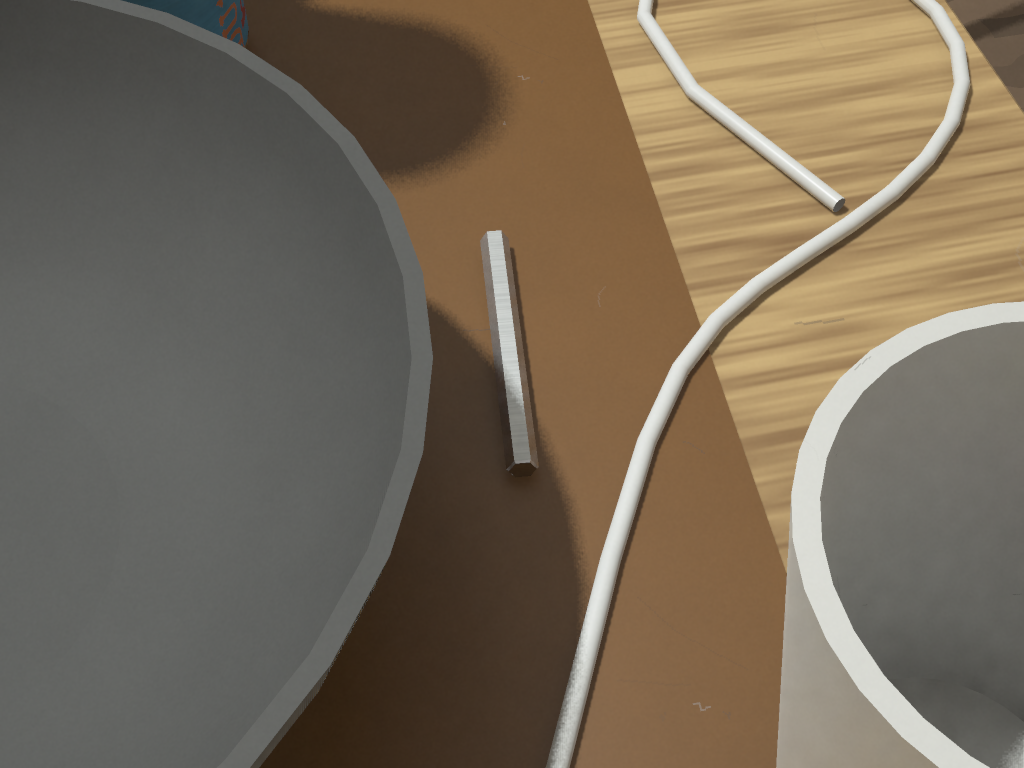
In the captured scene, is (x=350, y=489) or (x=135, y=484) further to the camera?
(x=135, y=484)

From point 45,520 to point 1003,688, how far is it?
0.157 metres

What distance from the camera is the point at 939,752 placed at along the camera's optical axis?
0.403 ft

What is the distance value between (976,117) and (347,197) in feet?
0.504

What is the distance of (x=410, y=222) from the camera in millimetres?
274

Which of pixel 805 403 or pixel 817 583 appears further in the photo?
pixel 805 403

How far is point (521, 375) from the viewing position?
244 mm

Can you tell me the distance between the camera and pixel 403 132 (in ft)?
0.954

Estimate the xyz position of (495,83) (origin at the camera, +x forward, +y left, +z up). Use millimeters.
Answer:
(301, 4, 68)

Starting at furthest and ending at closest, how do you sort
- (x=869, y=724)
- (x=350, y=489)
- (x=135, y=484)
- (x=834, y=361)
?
1. (x=834, y=361)
2. (x=135, y=484)
3. (x=350, y=489)
4. (x=869, y=724)

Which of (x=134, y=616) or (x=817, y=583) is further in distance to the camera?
(x=134, y=616)

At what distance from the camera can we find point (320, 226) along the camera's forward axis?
22.3cm

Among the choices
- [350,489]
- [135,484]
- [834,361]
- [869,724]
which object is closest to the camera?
[869,724]

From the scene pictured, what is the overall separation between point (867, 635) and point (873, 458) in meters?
0.044

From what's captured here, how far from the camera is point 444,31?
312 millimetres

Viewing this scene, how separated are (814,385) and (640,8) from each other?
0.113 metres

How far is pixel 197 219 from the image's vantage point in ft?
0.796

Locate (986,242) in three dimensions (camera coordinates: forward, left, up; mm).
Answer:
(270, -96, 29)

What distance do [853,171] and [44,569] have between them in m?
0.179

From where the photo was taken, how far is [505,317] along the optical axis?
25.1 centimetres

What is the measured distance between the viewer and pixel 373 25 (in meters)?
0.314

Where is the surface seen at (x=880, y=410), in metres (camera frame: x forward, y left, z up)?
(0.155, -0.043, -0.003)

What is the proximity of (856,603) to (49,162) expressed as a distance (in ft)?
0.547
